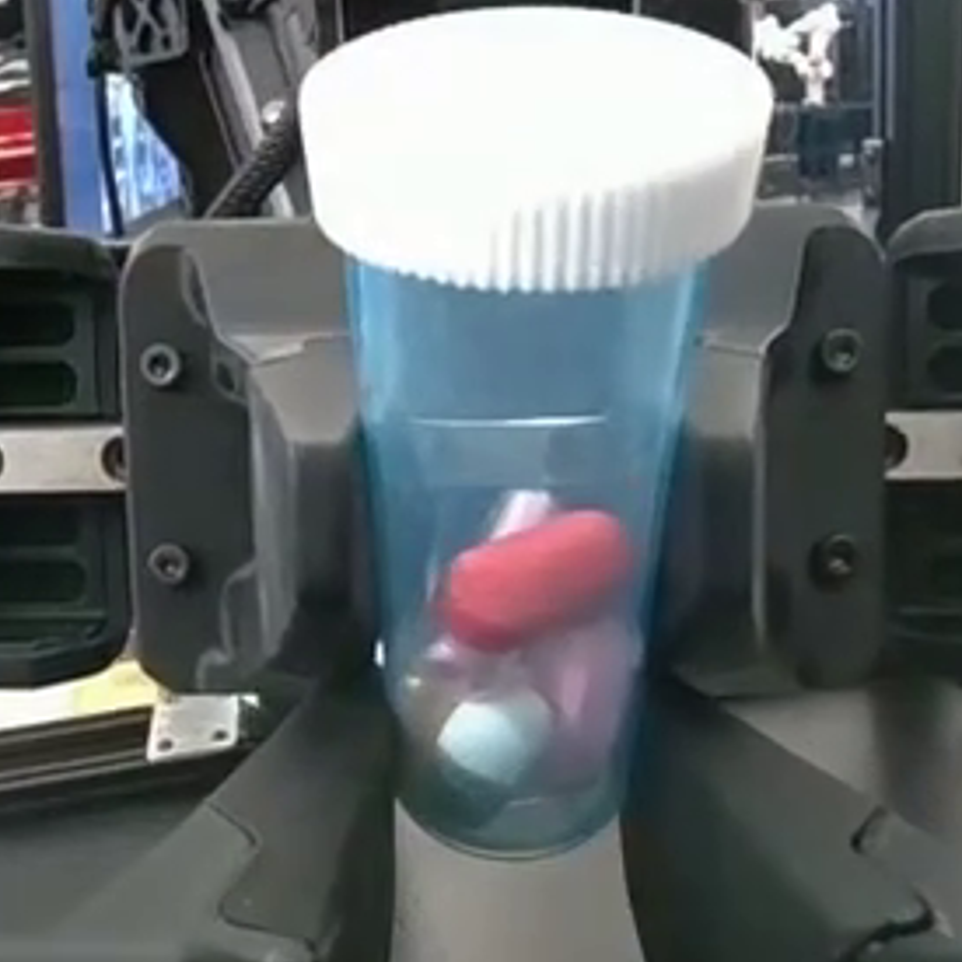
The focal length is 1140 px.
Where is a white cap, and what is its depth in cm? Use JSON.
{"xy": [529, 138], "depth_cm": 7.1}
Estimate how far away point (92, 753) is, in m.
0.68
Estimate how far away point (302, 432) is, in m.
0.09
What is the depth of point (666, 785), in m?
0.09
